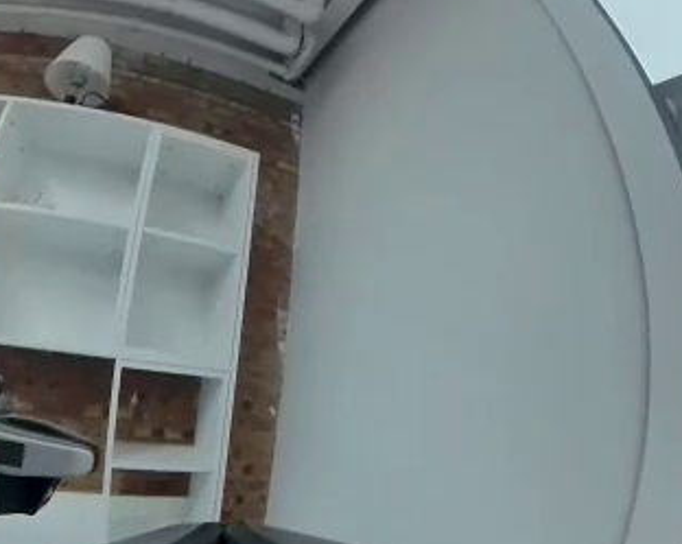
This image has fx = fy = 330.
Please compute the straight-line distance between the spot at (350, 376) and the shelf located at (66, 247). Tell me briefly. Looks like 36 inches.
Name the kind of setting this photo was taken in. It is an indoor room with exposed brick and a plain pale wall.
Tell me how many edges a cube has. A cube has 12 edges.
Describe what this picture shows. A tilted wide-angle view shows a white shelving unit with a lamp on top against a brick wall, next to a large plain pale wall with white pipes overhead.
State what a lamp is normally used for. Giving light
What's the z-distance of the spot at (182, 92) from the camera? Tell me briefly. Close to 50 inches.
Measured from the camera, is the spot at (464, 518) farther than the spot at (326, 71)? no
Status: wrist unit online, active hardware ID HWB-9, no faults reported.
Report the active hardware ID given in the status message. The active hardware ID is HWB-9.
